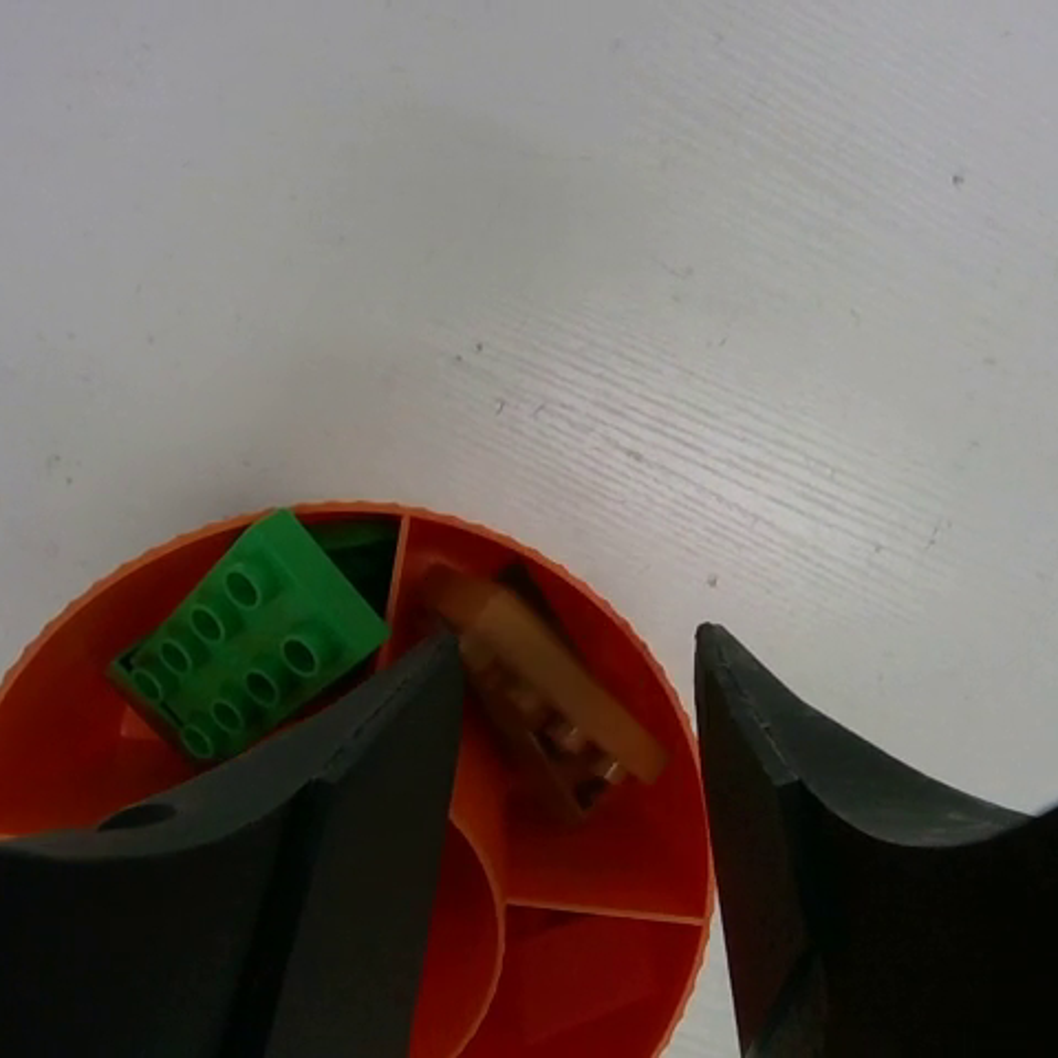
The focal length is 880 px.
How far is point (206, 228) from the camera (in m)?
0.25
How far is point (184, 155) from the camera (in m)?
0.25
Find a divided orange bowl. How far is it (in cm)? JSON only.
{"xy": [31, 662], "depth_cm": 16.2}
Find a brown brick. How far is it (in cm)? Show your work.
Pixel: (552, 699)
Edge pixels: (459, 570), (613, 785)
Size in the image = sqrt((613 - 459)**2 + (785 - 570)**2) = 264 px
Actual size ~ 5.7 cm
Distance = focal length * actual size / size in the image = 880 * 5.7 / 264 = 19.0 cm
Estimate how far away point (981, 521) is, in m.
0.28
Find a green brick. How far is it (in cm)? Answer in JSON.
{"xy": [252, 633], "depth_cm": 16.5}
